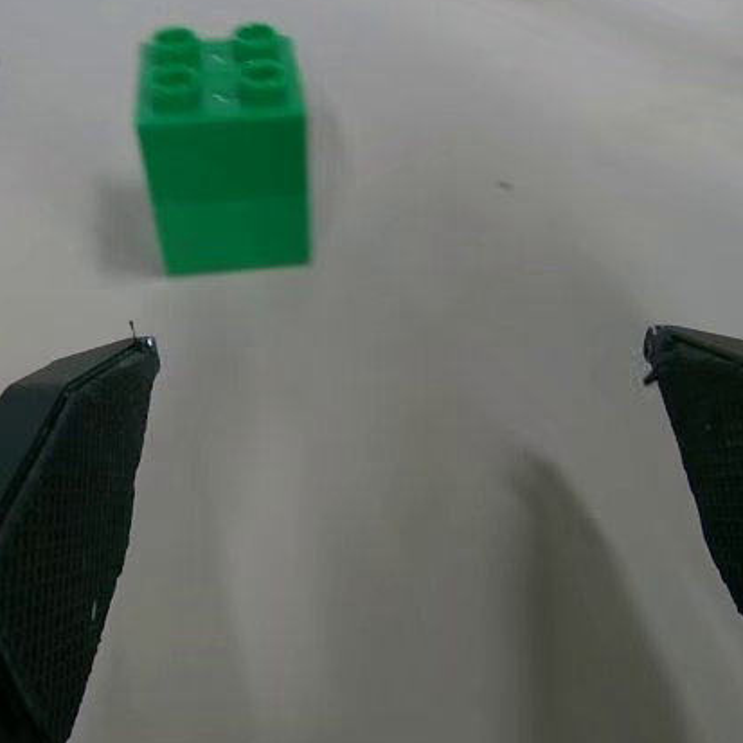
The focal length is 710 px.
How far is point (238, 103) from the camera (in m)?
0.127
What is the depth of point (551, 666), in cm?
9.6
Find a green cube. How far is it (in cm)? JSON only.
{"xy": [222, 144], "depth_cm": 12.7}
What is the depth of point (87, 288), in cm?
14.6
